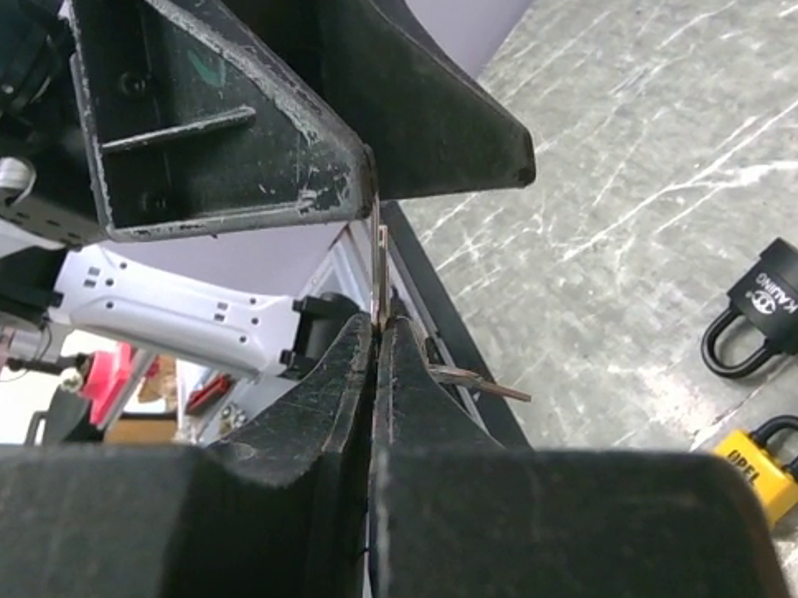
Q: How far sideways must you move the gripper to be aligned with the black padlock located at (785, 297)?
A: 22.6 centimeters right
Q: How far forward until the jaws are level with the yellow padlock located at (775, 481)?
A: 4.4 centimeters
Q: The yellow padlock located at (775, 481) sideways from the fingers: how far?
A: 20.3 centimeters right
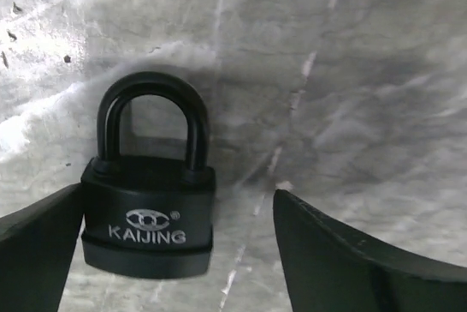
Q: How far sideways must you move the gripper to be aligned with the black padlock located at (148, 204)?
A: 1.1 centimeters left
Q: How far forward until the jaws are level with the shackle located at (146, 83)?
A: 1.4 centimeters
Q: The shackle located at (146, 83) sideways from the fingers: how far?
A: 1.0 centimeters left
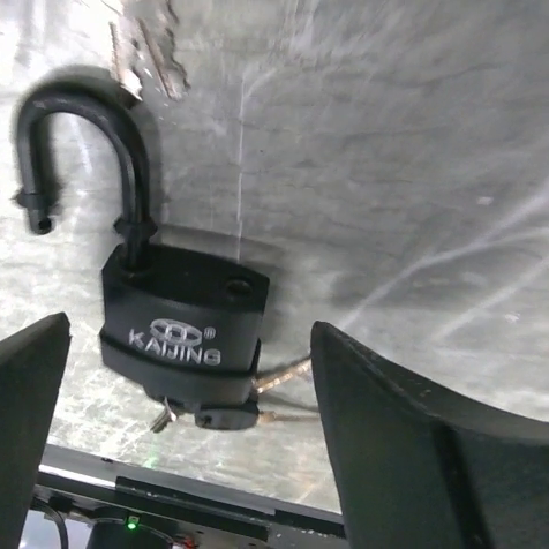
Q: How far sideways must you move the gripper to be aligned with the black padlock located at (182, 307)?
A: 0.2 centimeters left
